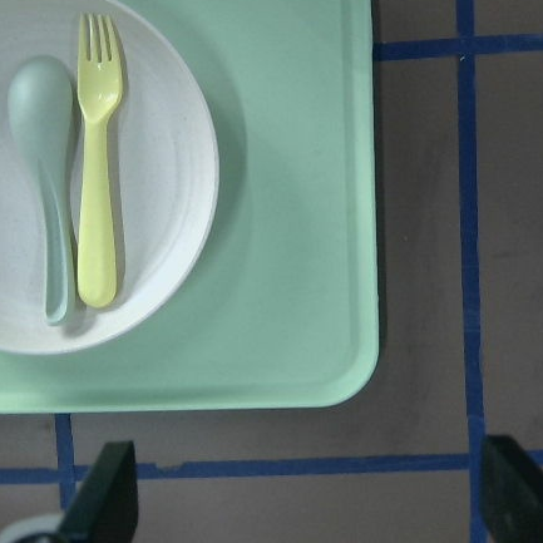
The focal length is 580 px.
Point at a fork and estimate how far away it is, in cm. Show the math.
Position in the image: (100, 65)
Edge pixels: (94, 306), (103, 16)
Apparent size = √((103 − 94)² + (306 − 16)²) = 290 px
Actual size ≈ 16.1 cm
Depth = focal length × actual size / apparent size = 580 × 16.1 / 290 = 32.2 cm
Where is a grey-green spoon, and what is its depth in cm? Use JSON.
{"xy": [39, 94], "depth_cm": 32.0}
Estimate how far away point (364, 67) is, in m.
0.33
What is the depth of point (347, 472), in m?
0.35
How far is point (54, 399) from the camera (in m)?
0.34
